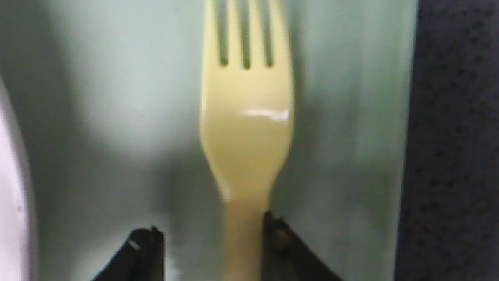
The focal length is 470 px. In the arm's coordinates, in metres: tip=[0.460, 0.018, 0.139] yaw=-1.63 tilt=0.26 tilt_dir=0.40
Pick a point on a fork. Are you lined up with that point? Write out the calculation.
Fork: pixel (246, 90)
Going straight down, the gripper lands at: (218, 243)
Error right in the picture ≈ 0.008 m
Error up in the picture ≈ 0.042 m
Picture right, in the arm's axes = (cos(yaw), sin(yaw)) = (cos(-1.63), sin(-1.63)) = (-0.059, -0.998)
Picture up, in the arm's axes = (-sin(yaw), cos(yaw)) = (0.998, -0.059)
Move = error right × picture right + error up × picture up = 0.008 × (-0.059, -0.998) + 0.042 × (0.998, -0.059) = (0.041, -0.010) m
Goal = tip + move = (0.460, 0.018) + (0.041, -0.010) = (0.501, 0.008) m
Distance to move = √(0.041² + (-0.010)²) = 0.042 m
Lined up (within 0.02 m)? 0.042 ≥ 0.02, so no
